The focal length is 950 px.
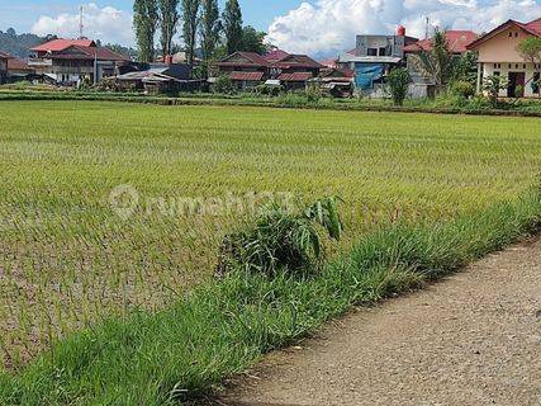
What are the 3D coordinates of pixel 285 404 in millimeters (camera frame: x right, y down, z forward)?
(59, 784, 3713)

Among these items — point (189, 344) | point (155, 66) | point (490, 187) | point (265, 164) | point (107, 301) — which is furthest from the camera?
point (155, 66)

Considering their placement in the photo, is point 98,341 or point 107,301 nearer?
point 98,341

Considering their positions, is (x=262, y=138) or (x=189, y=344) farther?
(x=262, y=138)

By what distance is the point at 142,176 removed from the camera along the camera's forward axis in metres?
12.1

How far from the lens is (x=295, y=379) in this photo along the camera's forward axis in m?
4.03

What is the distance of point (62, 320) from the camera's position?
5.13m

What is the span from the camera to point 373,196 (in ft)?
35.8

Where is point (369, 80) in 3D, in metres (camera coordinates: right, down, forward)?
(6.27, -7.78, 60.93)

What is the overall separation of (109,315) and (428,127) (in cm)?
2237

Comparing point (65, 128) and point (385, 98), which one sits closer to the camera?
point (65, 128)

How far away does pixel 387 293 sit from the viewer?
5734 mm

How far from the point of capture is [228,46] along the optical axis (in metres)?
77.3

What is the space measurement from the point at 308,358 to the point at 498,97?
131 feet

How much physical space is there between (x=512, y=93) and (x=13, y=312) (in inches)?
1634

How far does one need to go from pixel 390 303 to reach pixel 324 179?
6.99 metres

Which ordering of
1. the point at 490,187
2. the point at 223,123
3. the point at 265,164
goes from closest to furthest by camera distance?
the point at 490,187 < the point at 265,164 < the point at 223,123

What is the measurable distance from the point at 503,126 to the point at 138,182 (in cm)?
1868

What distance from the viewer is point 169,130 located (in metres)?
22.5

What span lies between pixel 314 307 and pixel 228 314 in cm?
56

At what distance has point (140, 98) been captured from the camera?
4479 centimetres

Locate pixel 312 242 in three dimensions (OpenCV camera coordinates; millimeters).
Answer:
(252, 242, 5788)

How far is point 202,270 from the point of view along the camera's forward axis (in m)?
6.74
